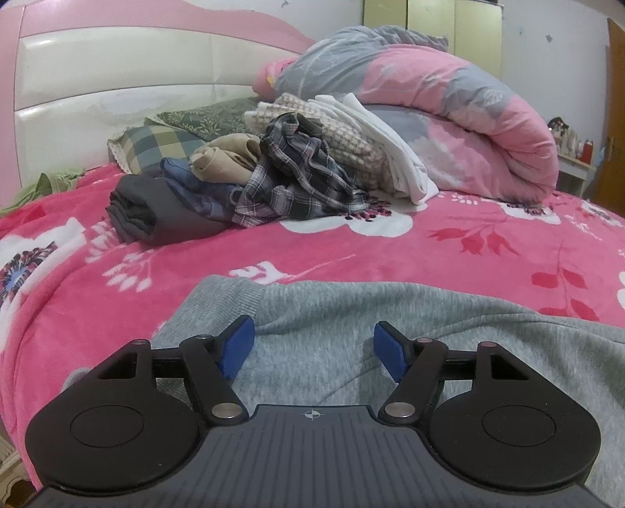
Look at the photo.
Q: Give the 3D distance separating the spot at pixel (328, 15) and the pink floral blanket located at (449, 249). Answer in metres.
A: 1.709 meters
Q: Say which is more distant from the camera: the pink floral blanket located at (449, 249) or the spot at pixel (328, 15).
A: The spot at pixel (328, 15)
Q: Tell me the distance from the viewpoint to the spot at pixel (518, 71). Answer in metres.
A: 1.484 meters
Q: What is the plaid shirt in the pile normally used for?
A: Wearing as clothing
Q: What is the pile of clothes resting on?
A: The clothes are on a bed covered with a pink floral blanket.
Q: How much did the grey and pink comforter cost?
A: The photo doesn't show what the comforter cost, so I can't tell.
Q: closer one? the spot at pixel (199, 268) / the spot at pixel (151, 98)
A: The spot at pixel (199, 268)
